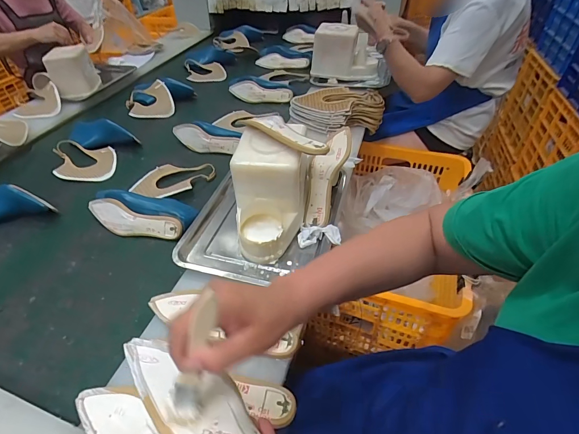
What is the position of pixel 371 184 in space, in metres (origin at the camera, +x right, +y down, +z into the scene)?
(0.299, -0.122, 1.245)

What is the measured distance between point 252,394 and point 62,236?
0.663 meters

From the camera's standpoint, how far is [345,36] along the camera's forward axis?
1.212 meters

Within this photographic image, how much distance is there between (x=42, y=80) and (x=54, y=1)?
2.072 ft

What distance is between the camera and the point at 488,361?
0.921ft

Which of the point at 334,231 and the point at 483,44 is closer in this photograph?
the point at 334,231

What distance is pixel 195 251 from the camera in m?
0.659

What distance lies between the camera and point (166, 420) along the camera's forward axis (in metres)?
0.286

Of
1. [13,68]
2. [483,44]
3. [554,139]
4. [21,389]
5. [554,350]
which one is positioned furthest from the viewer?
[13,68]

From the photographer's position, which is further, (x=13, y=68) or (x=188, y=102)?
(x=13, y=68)

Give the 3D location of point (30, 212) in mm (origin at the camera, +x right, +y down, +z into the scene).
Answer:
(-691, -12, 827)

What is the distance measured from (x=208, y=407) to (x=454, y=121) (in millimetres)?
1126

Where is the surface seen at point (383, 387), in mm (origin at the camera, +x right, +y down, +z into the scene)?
(120, 222, 438)

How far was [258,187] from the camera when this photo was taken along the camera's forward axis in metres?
0.621

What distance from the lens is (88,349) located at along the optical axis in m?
0.558

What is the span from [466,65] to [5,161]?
1.454 meters

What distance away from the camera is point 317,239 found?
0.667 metres

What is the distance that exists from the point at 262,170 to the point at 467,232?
355 millimetres

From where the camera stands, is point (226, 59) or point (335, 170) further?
point (226, 59)

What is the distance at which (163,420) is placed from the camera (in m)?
0.286

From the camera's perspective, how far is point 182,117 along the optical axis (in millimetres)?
1283

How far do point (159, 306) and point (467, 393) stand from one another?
47.0cm

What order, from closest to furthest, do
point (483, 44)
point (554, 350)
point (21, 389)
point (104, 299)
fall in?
1. point (554, 350)
2. point (21, 389)
3. point (104, 299)
4. point (483, 44)
